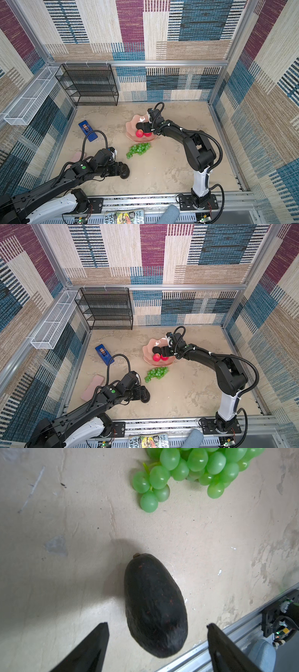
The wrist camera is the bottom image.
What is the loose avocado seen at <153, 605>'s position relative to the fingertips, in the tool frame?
left 0.3 cm, then up 0.8 cm, then forward 1.6 cm

